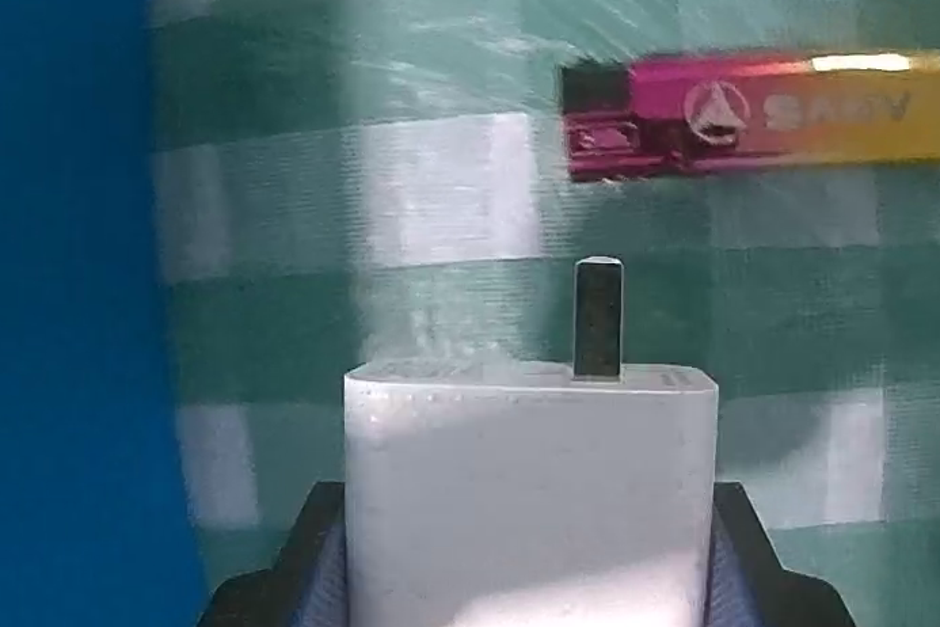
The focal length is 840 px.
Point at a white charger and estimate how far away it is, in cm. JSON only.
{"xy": [529, 546], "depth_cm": 10.6}
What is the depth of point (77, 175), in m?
0.15
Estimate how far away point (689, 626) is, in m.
0.11
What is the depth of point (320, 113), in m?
0.17
